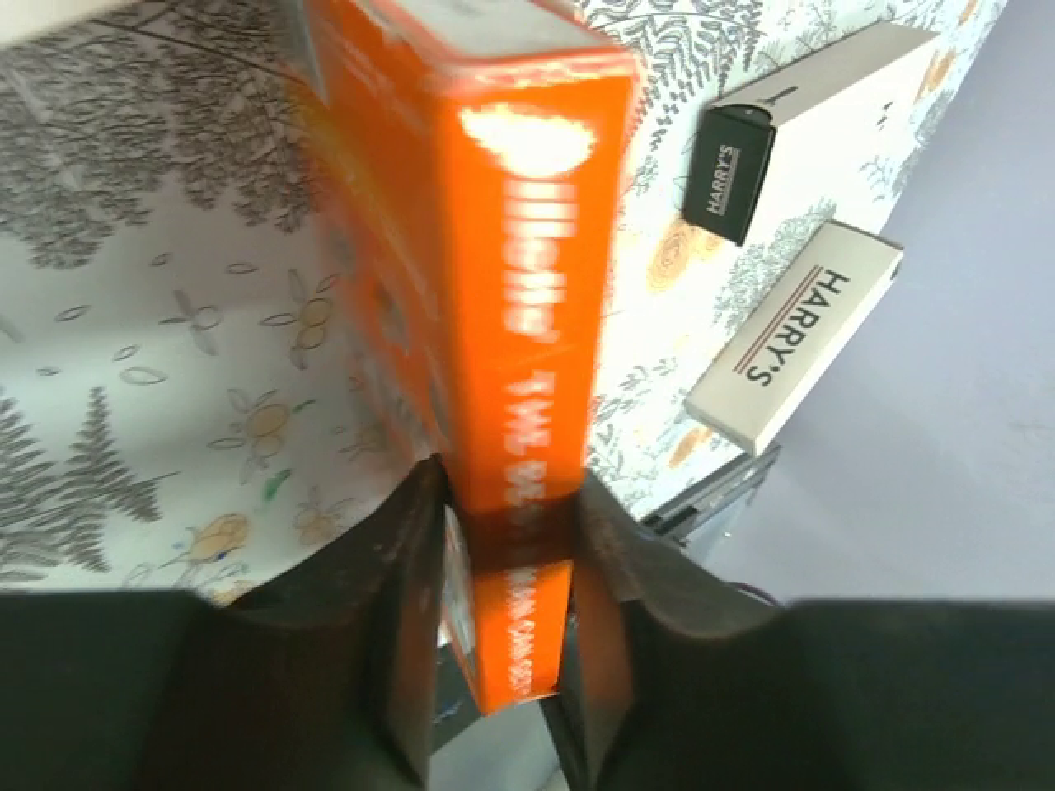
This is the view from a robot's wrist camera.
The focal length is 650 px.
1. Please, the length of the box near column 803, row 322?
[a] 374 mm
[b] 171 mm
[b]
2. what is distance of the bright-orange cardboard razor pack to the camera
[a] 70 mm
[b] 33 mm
[a]
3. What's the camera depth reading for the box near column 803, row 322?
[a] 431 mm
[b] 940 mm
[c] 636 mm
[a]
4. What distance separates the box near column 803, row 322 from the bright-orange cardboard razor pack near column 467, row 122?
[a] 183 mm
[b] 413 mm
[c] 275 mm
[b]
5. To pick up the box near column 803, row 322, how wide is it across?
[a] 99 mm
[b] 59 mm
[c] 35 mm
[b]
